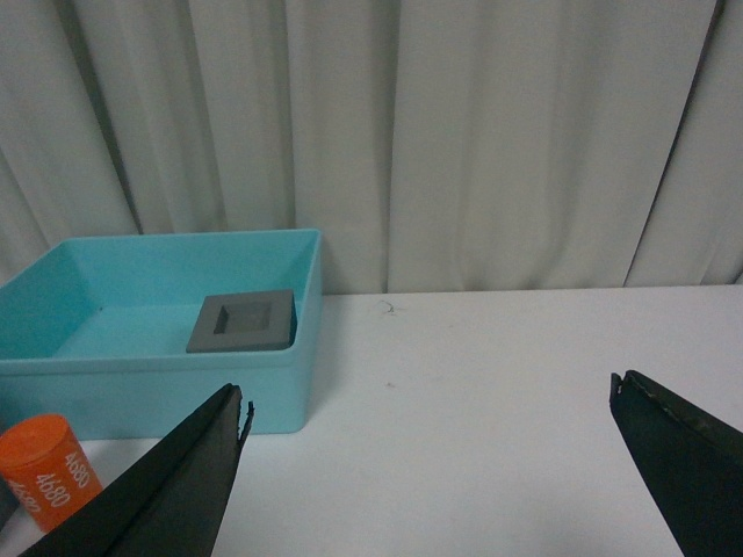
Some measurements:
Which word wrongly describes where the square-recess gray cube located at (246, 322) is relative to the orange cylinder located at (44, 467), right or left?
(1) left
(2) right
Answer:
1
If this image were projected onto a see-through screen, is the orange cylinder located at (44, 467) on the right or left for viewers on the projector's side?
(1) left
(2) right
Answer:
1
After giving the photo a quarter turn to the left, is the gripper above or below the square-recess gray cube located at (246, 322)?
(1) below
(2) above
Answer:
2
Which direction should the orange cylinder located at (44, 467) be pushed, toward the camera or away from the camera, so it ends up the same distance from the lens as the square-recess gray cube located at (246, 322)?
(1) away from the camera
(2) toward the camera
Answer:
1
